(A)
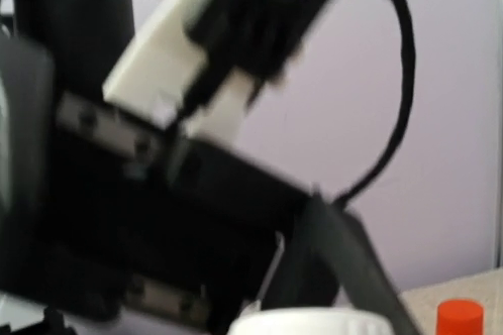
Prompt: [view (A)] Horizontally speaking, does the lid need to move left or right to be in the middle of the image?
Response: left

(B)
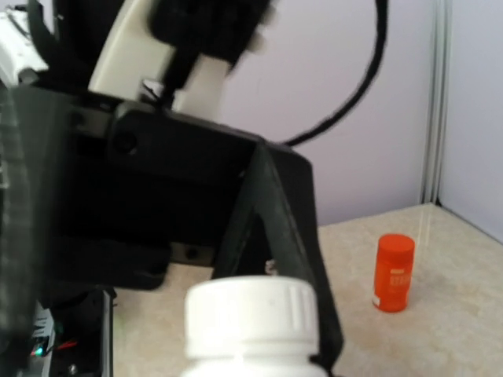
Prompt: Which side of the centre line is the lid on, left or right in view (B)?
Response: right

